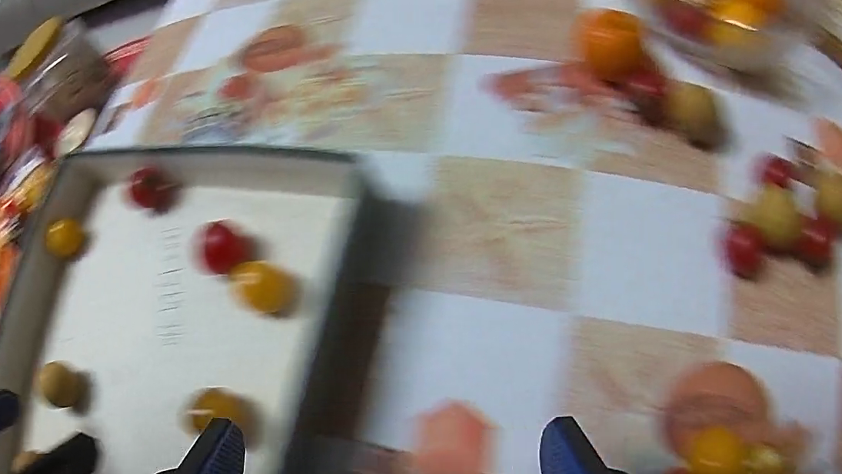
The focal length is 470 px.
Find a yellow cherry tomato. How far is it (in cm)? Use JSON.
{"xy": [267, 288], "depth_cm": 18.3}
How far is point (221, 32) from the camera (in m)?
0.276
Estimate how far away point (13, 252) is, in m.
0.381
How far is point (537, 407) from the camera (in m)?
0.163
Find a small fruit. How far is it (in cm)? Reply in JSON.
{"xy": [716, 452], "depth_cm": 12.7}
